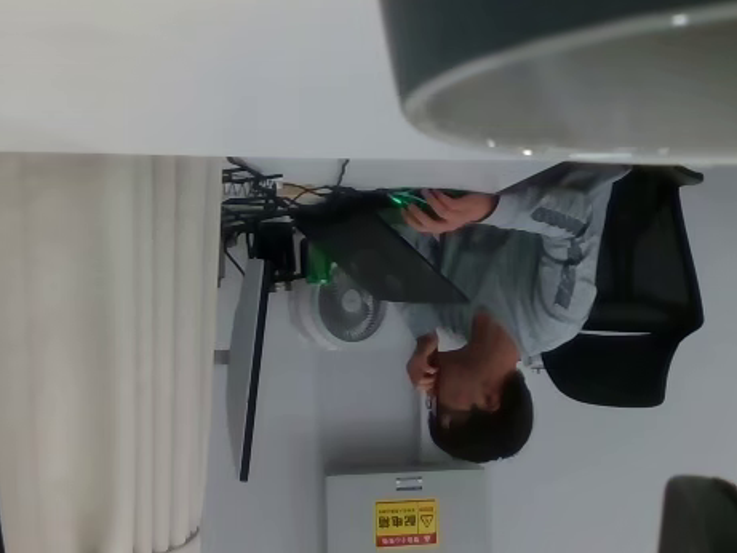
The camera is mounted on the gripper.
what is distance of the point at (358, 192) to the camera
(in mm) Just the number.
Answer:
1820
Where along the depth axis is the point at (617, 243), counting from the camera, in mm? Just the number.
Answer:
2863
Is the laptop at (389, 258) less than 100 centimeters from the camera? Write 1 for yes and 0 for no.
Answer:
0
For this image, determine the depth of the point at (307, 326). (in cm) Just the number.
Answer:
356.9
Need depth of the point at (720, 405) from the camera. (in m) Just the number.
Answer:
3.634
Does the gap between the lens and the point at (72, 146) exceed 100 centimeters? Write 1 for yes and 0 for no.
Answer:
0
